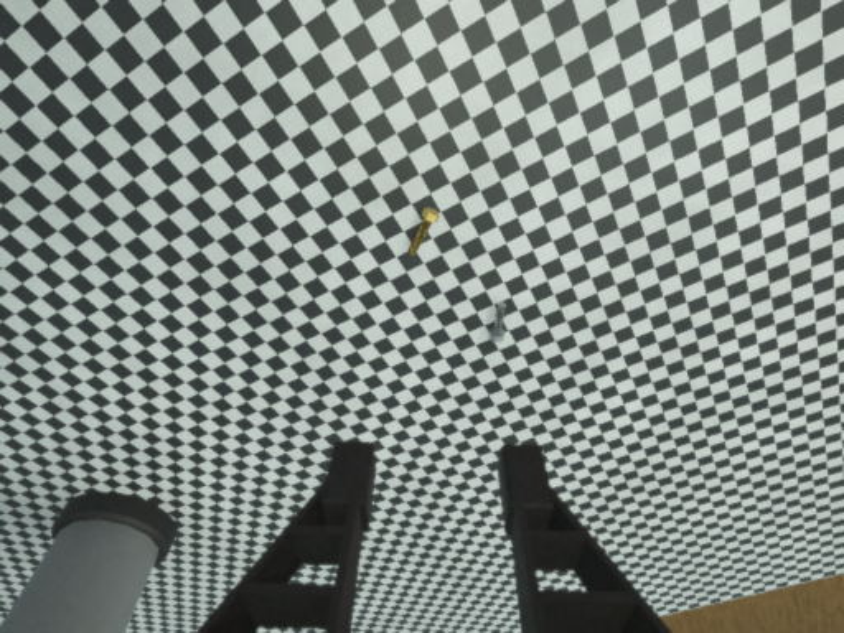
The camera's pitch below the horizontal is 54 deg.
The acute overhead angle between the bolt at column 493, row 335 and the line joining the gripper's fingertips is 87 deg.
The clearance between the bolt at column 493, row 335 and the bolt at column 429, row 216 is 57 millimeters.
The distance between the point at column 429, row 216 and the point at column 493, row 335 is 85 millimeters.
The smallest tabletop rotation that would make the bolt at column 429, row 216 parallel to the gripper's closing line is 64 deg.
